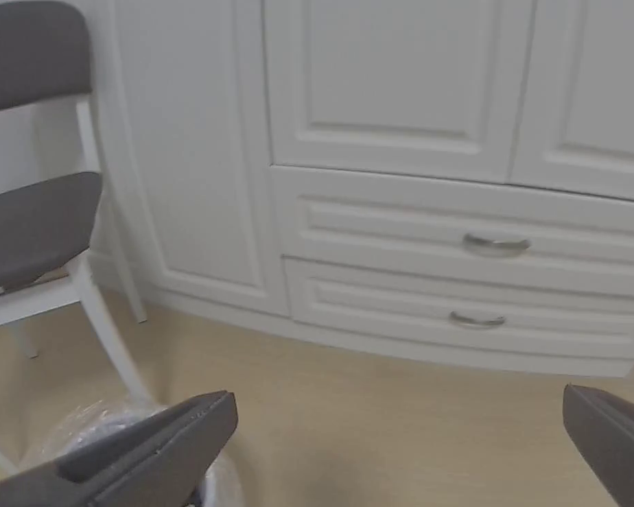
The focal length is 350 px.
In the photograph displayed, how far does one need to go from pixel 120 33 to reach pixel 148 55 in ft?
0.29

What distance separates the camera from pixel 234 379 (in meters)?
0.79

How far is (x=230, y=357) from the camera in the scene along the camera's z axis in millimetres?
848

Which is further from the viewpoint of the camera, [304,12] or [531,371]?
[531,371]

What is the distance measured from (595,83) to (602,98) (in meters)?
0.03

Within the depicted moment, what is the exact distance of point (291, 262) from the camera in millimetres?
731

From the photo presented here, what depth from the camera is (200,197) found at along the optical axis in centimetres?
72.8

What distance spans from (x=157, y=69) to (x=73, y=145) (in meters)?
0.36

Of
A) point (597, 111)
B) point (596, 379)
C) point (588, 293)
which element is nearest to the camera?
point (597, 111)

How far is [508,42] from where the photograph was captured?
387 mm

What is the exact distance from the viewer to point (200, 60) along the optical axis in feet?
1.85

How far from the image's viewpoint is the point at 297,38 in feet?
1.61

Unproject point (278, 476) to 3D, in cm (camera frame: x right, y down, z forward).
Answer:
(-8.2, 39.9, 59.9)

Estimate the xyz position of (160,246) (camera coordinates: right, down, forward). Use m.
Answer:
(-0.382, -0.012, 0.858)

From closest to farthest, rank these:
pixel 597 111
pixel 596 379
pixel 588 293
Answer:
pixel 597 111 < pixel 588 293 < pixel 596 379

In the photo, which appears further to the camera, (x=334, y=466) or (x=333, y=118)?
(x=334, y=466)

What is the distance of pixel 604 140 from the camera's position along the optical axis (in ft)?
1.31

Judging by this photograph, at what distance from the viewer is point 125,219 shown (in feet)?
2.81

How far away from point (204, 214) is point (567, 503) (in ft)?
2.90

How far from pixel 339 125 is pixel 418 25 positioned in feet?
0.65

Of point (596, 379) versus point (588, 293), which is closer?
point (588, 293)

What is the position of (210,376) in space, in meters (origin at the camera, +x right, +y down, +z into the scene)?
(-0.248, 0.280, 0.804)

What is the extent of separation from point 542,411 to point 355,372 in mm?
413
